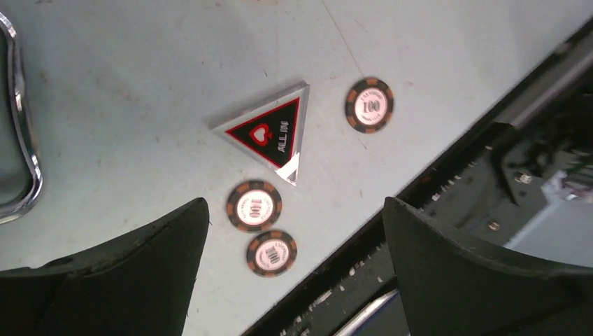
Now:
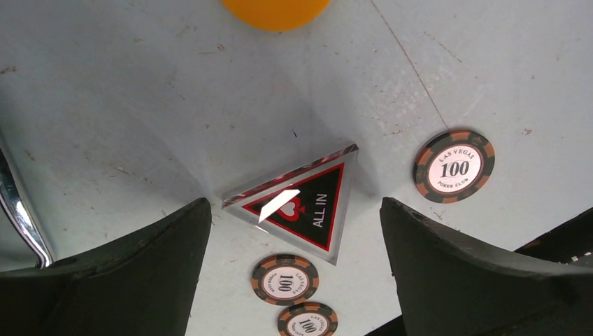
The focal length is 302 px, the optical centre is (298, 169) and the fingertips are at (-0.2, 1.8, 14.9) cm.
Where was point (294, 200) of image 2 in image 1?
[264, 127]
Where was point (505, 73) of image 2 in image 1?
[392, 43]
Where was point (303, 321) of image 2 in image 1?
[269, 250]
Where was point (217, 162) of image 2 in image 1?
[207, 93]
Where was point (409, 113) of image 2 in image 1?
[340, 64]
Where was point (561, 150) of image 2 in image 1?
[429, 98]
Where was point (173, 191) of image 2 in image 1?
[168, 118]
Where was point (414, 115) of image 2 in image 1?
[343, 66]
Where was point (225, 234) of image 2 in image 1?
[208, 161]
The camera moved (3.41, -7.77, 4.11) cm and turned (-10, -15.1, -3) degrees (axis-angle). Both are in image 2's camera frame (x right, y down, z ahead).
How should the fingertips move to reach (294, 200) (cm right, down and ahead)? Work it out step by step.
Match in image 1: (264, 127)
Lens distortion: small
Without the rotation = (264, 127) rotated by (10, 15.1, 3) degrees = (348, 71)
Parallax in y = 71 - 200 = -129 px
Pixels from centre = 71 - 169 = -98 px
Depth = (focal length * move down - pixels from centre * move ahead) / parallax = (302 * (-7.77) - (-98) * 4.11) / (-129) = (-2346.54 - (-402.78)) / (-129) = -1943.76 / (-129) = 15.1 cm
Right of the camera = (x - centre x) * depth / focal length = (294 - 298) * 15.1 / 302 = -0.2 cm
Down from the camera = (y - centre y) * depth / focal length = (200 - 169) * 15.1 / 302 = 1.5 cm
Offset = (right, down, depth) - fingertips = (-0.2, 1.5, 15.1) - (-0.2, 1.8, 14.9) = (0.0, -0.3, 0.2) cm
If I closed now, would that point be between the fingertips? yes
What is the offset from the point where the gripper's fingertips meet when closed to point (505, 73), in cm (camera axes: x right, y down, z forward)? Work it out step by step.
Match in image 1: (392, 43)
Lens distortion: small
Without the rotation = (392, 43) rotated by (10, 15.1, 3) degrees = (516, -40)
Parallax in y = -40 - 73 = -113 px
Pixels from centre = -40 - 169 = -209 px
Depth = (focal length * move down - pixels from centre * move ahead) / parallax = (302 * (-7.77) - (-209) * 4.11) / (-113) = (-2346.54 - (-858.99)) / (-113) = -1487.55 / (-113) = 13.2 cm
Right of the camera: about 9.2 cm
Down from the camera: about -4.2 cm
Offset = (right, down, depth) - fingertips = (9.2, -4.2, 13.2) - (-0.2, 1.8, 14.9) = (9.4, -6.0, -1.7) cm
If I closed now, would that point be between the fingertips? no
